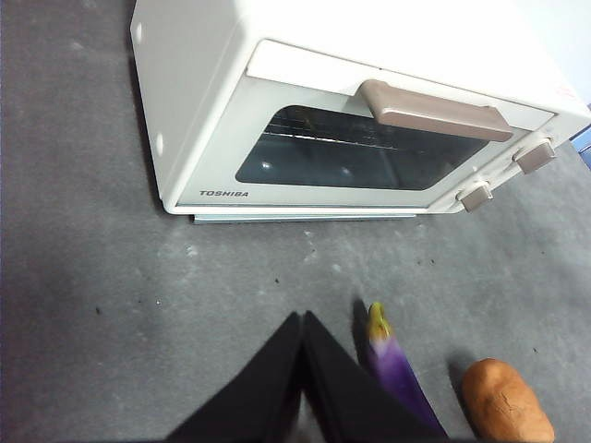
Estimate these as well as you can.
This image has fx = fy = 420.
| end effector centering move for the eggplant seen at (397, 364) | 0.08 m to the right, 0.18 m down. |
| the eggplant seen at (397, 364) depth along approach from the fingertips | 0.20 m. |
